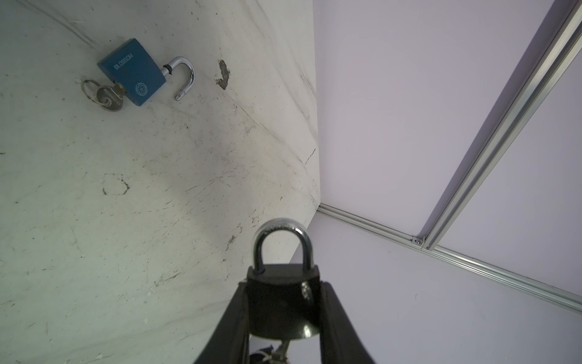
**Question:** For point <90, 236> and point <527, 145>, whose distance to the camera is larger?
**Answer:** point <527, 145>

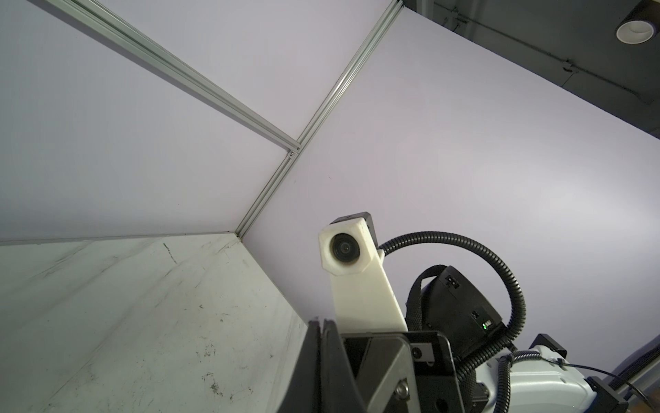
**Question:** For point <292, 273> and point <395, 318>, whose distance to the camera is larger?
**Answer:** point <292, 273>

